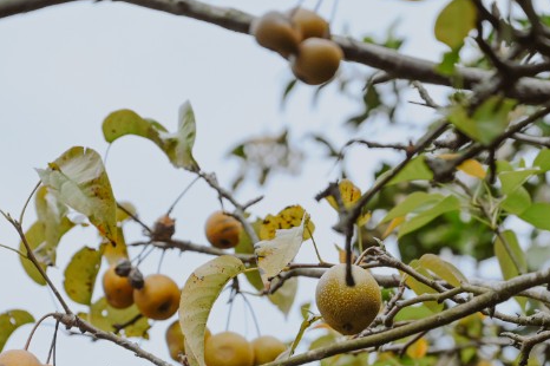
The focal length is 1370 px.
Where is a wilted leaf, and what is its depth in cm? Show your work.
Pixel: (204, 304)
Edge pixels: (190, 365), (220, 255)
Size in the image = √((220 - 190)² + (365 - 255)²) = 114 px
True size ≈ 8.6 cm
Depth = focal length · true size / size in the image = 1370 · 8.6 / 114 = 103.4 cm
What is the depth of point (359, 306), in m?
1.011
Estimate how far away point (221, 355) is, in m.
1.258
